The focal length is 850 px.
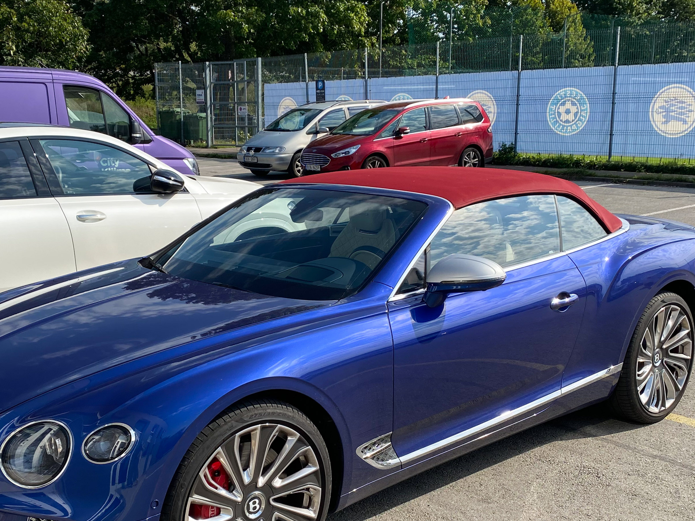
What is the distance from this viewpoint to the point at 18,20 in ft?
93.1

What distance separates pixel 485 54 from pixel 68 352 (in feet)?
65.9

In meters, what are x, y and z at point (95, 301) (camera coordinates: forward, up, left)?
(3.57, -0.17, 1.08)

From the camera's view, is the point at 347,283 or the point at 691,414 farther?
the point at 691,414

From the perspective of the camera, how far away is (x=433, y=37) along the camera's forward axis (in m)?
32.7

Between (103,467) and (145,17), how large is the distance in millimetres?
37190

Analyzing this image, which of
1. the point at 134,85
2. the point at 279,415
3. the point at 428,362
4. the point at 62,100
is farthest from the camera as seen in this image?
the point at 134,85

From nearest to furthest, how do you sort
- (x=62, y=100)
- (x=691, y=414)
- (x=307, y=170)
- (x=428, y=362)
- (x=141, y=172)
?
(x=428, y=362) → (x=691, y=414) → (x=141, y=172) → (x=62, y=100) → (x=307, y=170)

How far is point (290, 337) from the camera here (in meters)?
3.09

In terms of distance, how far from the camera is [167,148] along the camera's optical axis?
391 inches

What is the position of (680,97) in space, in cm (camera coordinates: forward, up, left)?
(1797, 325, -664)

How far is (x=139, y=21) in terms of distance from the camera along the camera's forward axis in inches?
1453

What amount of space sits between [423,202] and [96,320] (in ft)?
5.13

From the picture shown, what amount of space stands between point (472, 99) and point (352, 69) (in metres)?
6.33

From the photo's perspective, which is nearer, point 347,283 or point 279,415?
point 279,415

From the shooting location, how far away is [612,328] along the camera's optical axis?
444 centimetres

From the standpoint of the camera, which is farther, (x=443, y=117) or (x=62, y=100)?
(x=443, y=117)

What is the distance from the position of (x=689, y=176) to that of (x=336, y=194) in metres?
14.9

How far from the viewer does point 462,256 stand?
3.57 m

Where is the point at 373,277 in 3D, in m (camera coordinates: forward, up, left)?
(3.54, -0.07, -0.10)

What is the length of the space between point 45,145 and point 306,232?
2.63 metres

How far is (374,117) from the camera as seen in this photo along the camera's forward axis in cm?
1759

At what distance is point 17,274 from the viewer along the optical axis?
529 cm
